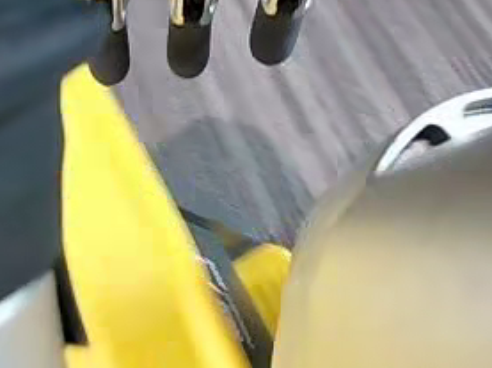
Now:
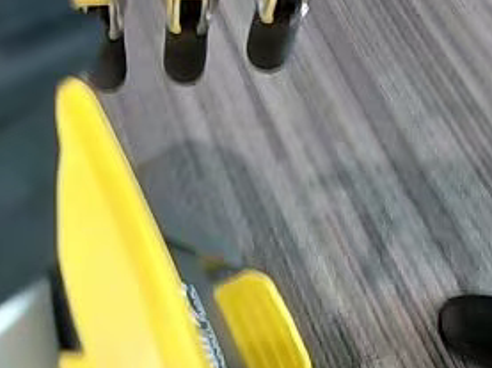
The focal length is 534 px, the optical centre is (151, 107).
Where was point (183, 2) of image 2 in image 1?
on the gripper
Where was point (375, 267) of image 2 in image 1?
hidden
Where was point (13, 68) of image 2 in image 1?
on the gripper
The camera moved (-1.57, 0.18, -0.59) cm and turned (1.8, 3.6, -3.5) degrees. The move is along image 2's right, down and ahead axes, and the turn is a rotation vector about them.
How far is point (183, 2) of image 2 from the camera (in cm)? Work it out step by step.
Match in image 1: it moves with the camera, so can't triangulate
Depth ≈ 14.3 cm
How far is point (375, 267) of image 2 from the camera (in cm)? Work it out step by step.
Match in image 1: hidden, so can't triangulate
Depth ≈ 54.7 cm
